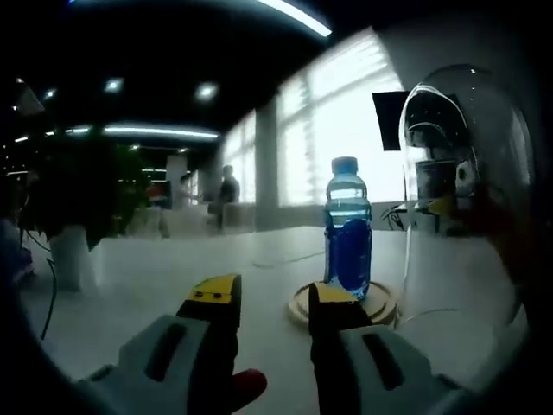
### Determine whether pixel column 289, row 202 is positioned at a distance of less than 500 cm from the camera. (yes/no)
yes

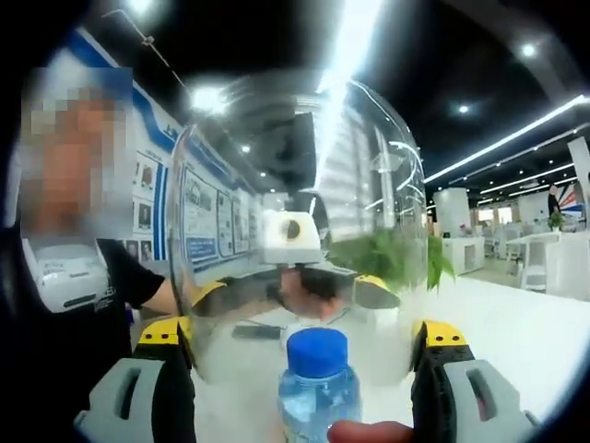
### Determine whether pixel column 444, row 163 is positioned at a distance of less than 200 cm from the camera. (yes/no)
no

